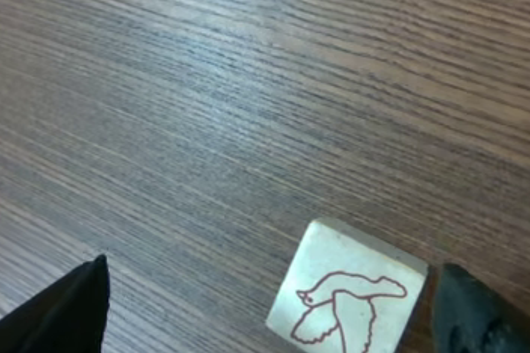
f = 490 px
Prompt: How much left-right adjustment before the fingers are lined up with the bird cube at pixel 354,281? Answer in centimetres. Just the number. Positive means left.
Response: -2.0

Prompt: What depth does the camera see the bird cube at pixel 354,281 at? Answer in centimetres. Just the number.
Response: 11.6

